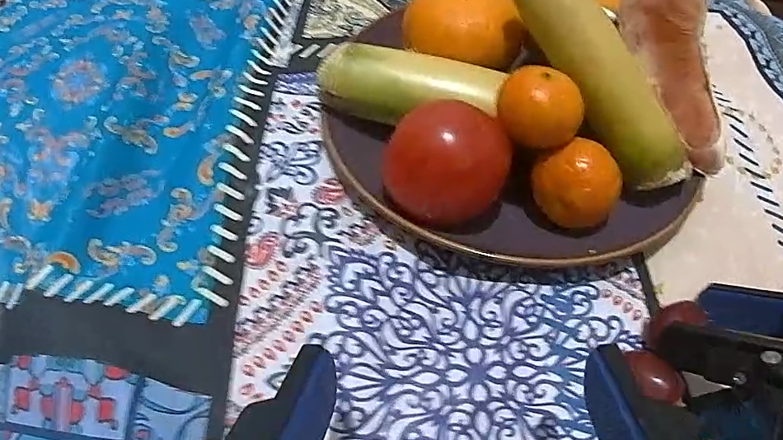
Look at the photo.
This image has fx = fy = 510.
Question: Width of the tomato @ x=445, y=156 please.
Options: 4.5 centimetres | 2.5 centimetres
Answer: 4.5 centimetres

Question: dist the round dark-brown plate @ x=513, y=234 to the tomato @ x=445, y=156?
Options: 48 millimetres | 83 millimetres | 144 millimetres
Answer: 48 millimetres

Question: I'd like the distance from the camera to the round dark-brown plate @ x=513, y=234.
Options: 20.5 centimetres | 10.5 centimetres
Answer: 20.5 centimetres

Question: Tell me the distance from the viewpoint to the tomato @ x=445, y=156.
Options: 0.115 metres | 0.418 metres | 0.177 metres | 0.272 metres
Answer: 0.177 metres

